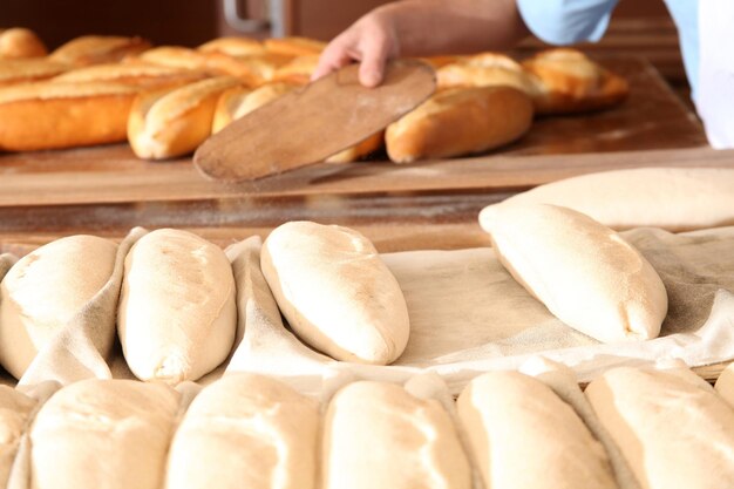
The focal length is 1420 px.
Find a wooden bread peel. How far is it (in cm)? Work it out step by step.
Location: (313, 123)
Endpoints: (198, 168), (433, 74)
Size in pixels = √((433 − 198)² + (168 − 74)²) = 253 px
Real size ≈ 33.0 cm
Distance from the camera = focal length × real size ÷ size in pixels = 1420 × 33.0 ÷ 253 = 185.2 cm
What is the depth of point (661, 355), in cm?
139.1
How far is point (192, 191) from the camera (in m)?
1.822
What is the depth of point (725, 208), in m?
1.653
